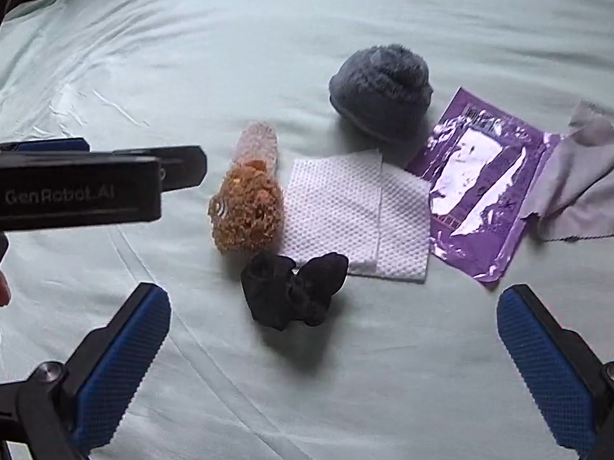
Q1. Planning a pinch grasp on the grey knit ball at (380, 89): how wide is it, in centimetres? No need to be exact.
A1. My estimate is 8 centimetres.

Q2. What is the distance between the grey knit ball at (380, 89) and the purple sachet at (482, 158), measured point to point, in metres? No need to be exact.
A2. They're about 0.10 metres apart.

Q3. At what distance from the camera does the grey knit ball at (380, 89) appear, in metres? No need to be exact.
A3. Depth: 0.29 metres.

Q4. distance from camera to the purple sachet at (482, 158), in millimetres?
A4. About 306 millimetres.

